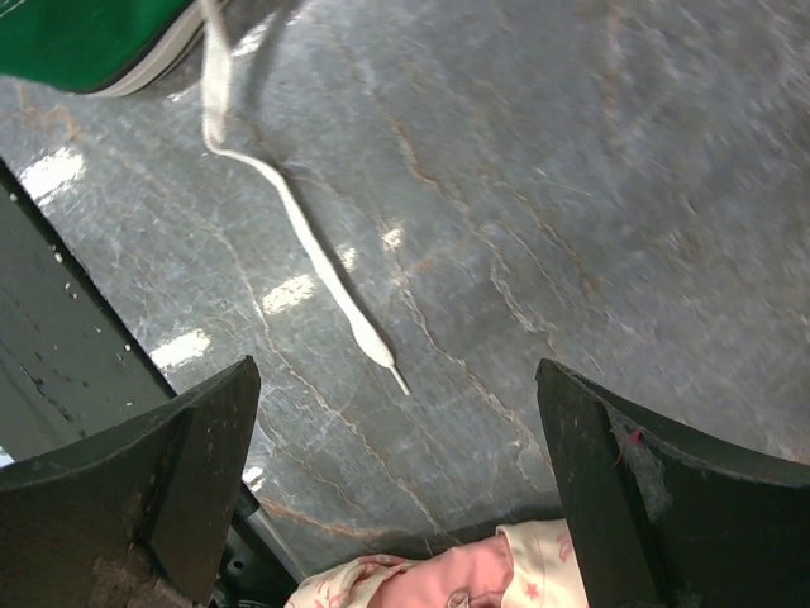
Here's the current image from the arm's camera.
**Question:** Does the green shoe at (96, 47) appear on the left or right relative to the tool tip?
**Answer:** Hmm, left.

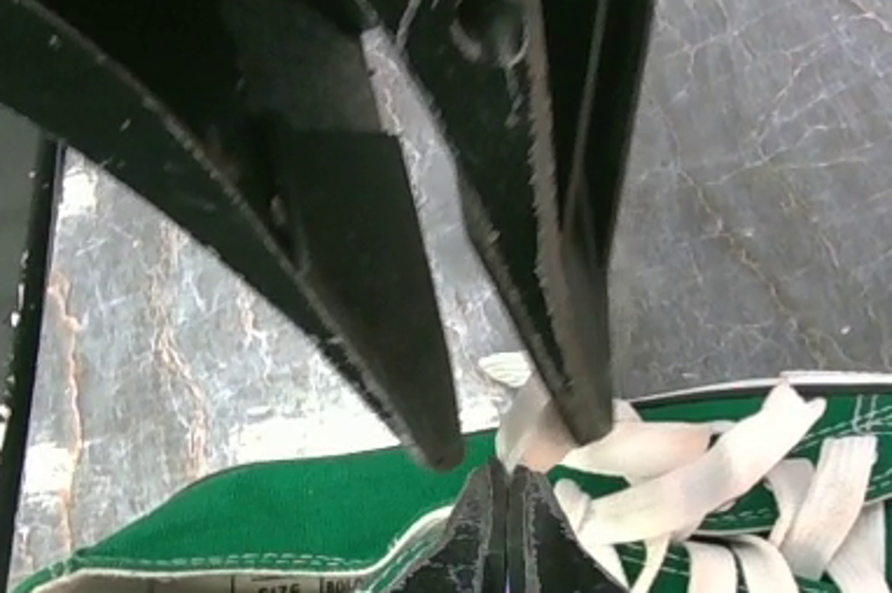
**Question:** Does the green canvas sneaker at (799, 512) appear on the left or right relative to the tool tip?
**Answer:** Hmm, right.

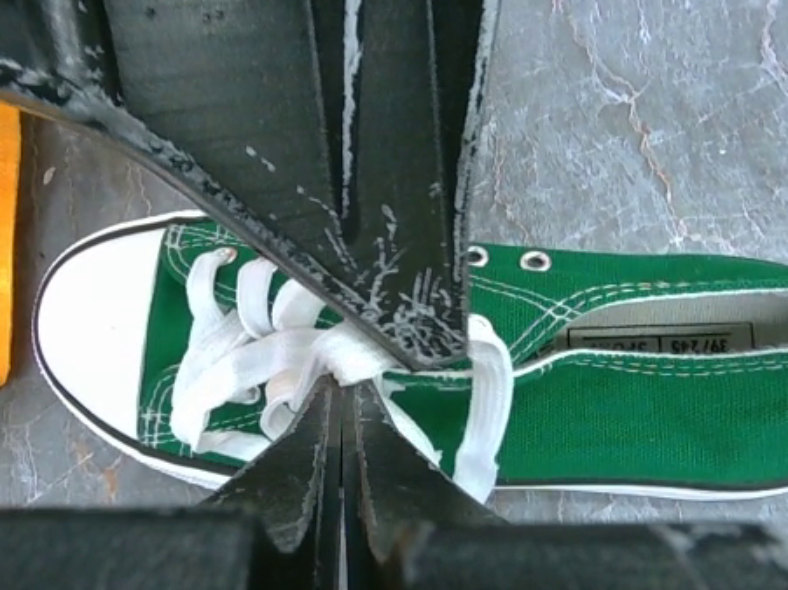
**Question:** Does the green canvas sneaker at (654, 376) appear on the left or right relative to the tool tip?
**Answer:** Hmm, right.

